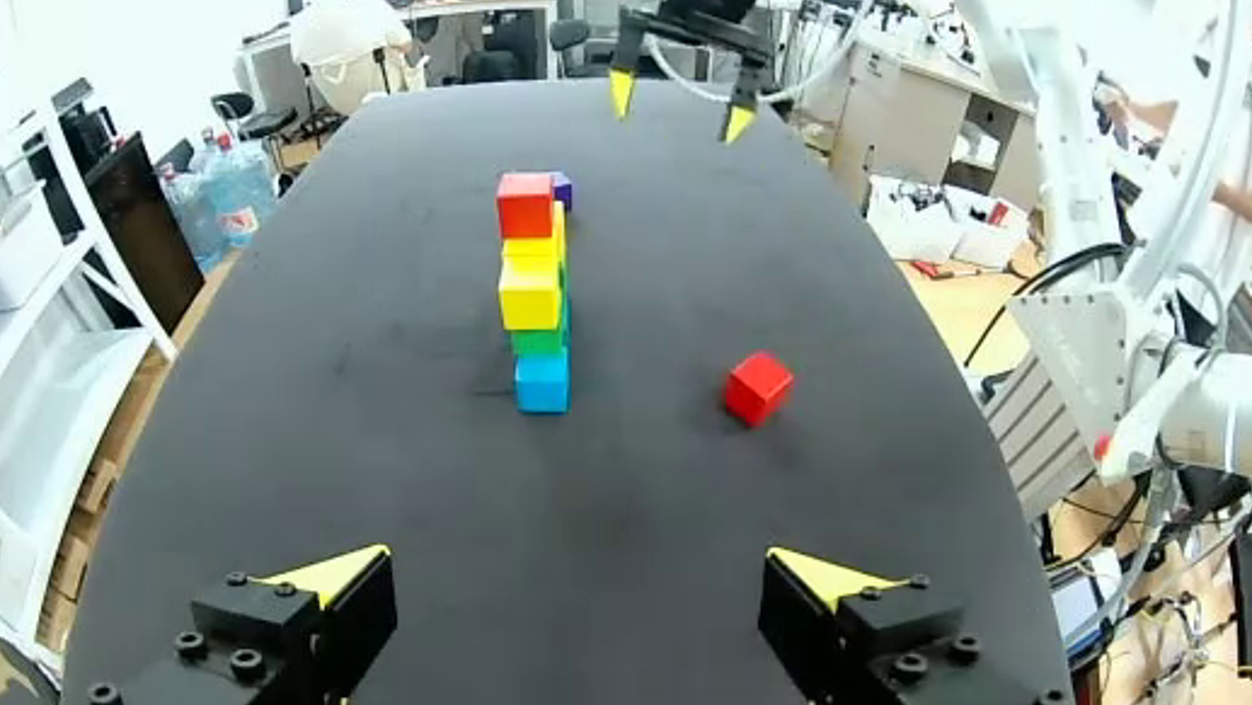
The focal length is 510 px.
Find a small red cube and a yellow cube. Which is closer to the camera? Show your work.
Small red cube: pixel (759, 383), depth ≈ 30.7 cm
Yellow cube: pixel (529, 279), depth ≈ 27.7 cm
Depths: 27.7 < 30.7
Closer to the camera: yellow cube
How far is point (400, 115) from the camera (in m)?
0.70
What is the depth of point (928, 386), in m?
0.34
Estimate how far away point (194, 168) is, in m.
1.64
